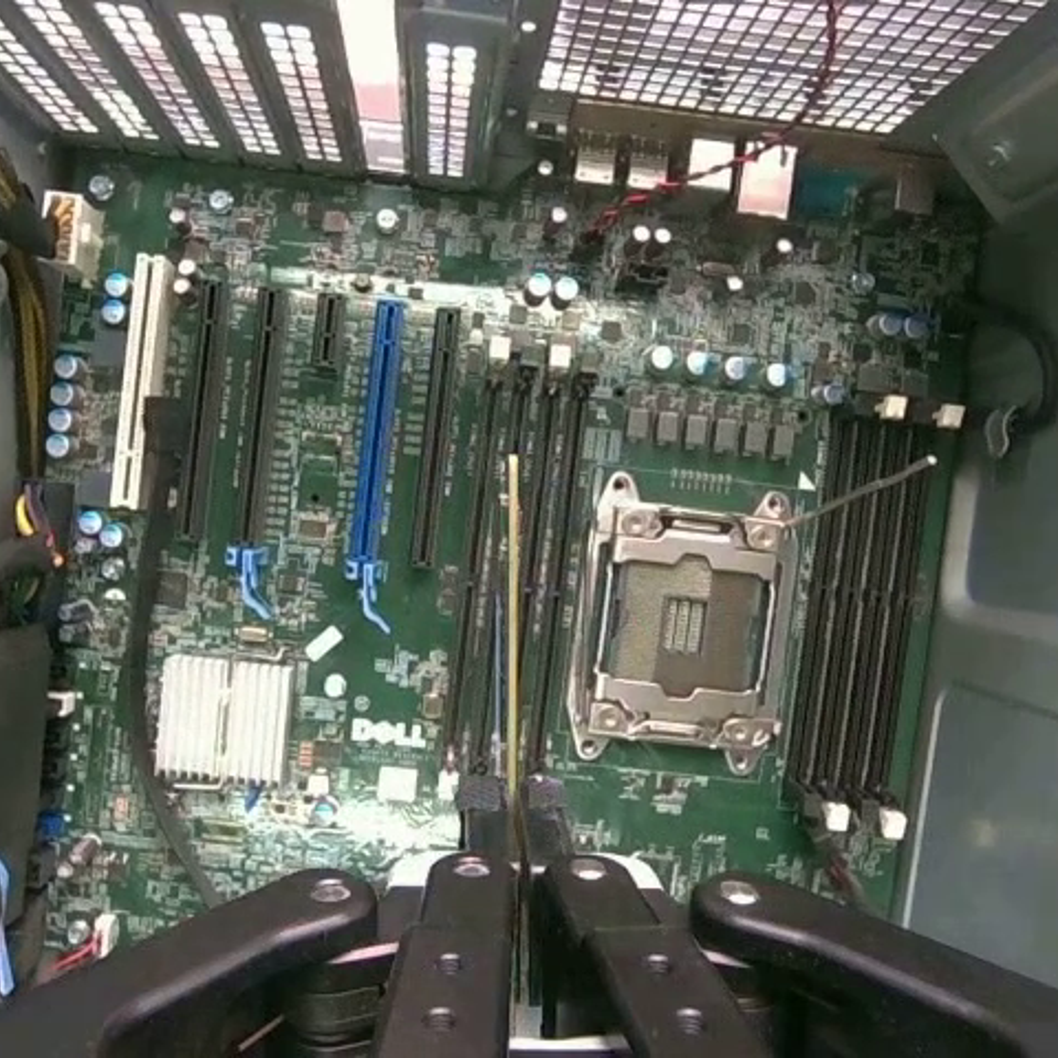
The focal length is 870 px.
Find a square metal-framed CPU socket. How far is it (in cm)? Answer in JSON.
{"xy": [682, 629], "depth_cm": 30.8}
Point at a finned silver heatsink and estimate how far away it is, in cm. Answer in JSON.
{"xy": [223, 719], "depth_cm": 30.1}
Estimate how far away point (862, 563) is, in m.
0.31
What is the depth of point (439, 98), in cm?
23.7
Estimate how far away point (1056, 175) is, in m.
0.23
